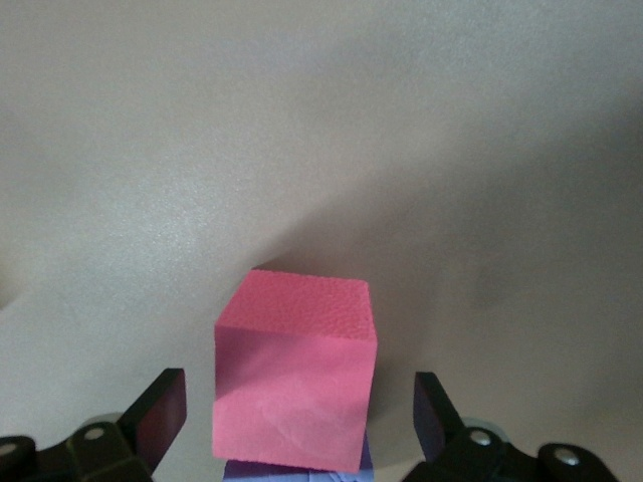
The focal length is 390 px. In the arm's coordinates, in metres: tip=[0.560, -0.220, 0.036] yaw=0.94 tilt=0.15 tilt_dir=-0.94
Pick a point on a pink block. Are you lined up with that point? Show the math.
Pink block: at (294, 388)
Going straight down, the gripper lands at: (300, 392)
Offset right in the picture ≈ 0.000 m
Offset up in the picture ≈ 0.014 m
Picture right, in the arm's axes = (cos(yaw), sin(yaw)) = (cos(0.94), sin(0.94)) = (0.590, 0.808)
Picture up, in the arm's axes = (-sin(yaw), cos(yaw)) = (-0.808, 0.590)
Move = offset right × picture right + offset up × picture up = 0.000 × (0.590, 0.808) + 0.014 × (-0.808, 0.590) = (-0.011, 0.008) m
New position = tip + move = (0.560, -0.220) + (-0.011, 0.008) = (0.549, -0.212) m
Length of the move = √((-0.011)² + 0.008²) = 0.014 m
Lined up (within 0.02 m)? 0.014 < 0.02, so yes
